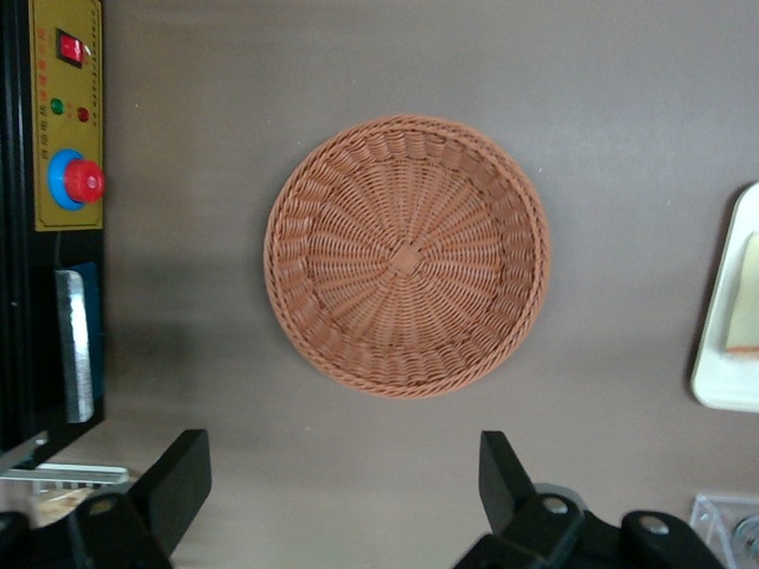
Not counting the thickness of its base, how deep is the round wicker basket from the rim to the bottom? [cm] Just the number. 4
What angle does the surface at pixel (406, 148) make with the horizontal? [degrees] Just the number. 53
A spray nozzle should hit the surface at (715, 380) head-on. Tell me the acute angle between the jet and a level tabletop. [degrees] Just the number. 89
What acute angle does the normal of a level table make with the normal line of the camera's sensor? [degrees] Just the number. 11
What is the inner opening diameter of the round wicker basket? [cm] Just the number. 28
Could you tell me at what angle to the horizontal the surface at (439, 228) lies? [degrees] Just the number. 2
